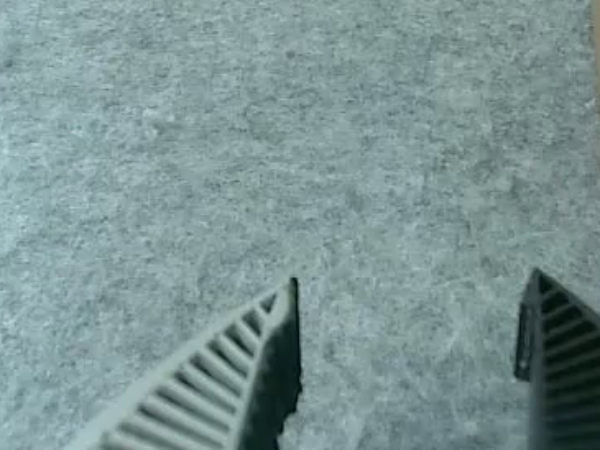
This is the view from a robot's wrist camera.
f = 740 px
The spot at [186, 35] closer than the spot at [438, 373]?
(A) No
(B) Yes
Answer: (A)
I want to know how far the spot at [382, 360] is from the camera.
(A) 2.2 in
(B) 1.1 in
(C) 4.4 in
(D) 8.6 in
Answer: (D)
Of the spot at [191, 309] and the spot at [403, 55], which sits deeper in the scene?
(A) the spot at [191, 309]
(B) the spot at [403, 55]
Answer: (B)
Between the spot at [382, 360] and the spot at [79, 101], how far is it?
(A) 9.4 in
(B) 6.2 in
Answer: (B)
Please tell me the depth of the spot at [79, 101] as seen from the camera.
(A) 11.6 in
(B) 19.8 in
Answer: (A)
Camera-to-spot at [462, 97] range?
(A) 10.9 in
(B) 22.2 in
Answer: (A)
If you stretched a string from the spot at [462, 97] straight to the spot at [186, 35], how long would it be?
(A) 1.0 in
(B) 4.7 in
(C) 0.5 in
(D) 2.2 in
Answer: (B)
